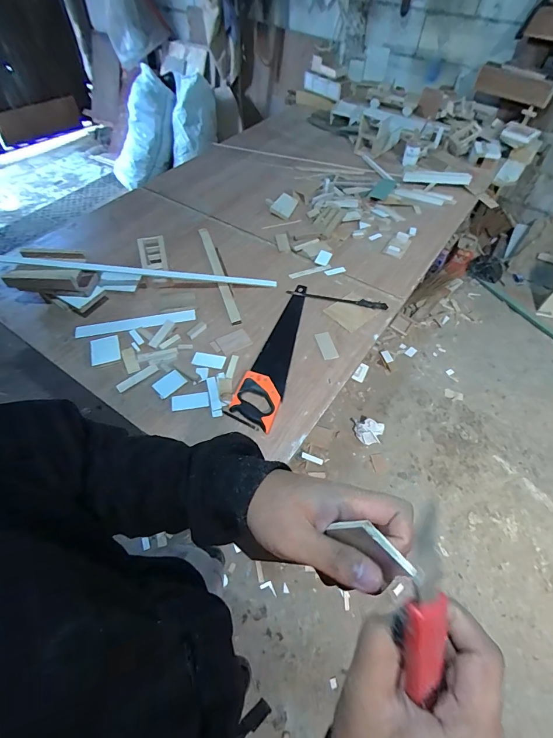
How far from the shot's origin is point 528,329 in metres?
2.120

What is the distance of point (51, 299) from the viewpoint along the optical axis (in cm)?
115.1

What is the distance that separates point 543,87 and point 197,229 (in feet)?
6.524

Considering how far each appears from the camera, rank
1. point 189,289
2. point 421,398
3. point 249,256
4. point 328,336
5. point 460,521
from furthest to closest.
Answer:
1. point 421,398
2. point 460,521
3. point 249,256
4. point 189,289
5. point 328,336

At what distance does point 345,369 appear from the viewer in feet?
3.268

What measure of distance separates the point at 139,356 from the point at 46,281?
1.239 feet

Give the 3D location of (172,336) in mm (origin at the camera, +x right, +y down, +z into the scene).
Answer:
(-304, -94, 1057)

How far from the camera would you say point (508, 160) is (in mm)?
1709

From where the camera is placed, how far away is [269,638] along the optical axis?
1.253 m

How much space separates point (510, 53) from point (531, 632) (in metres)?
2.692

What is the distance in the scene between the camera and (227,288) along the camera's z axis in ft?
3.855

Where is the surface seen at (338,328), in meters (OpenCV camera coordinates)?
(0.185, -0.122, 1.088)

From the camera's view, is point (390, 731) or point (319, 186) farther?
point (319, 186)

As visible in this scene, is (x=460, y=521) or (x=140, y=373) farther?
(x=460, y=521)

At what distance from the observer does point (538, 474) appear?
159.1cm

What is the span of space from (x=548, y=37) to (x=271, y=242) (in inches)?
73.17

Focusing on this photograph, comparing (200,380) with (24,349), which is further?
(24,349)

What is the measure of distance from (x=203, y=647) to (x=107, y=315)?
38.54 inches

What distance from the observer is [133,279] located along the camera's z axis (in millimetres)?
1181

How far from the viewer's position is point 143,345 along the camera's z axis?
1.040 metres

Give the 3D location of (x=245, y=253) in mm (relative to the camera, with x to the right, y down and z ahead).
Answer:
(-115, -427, 1335)

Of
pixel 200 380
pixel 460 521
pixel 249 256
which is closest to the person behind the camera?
pixel 200 380

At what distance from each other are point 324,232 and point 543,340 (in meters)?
1.565
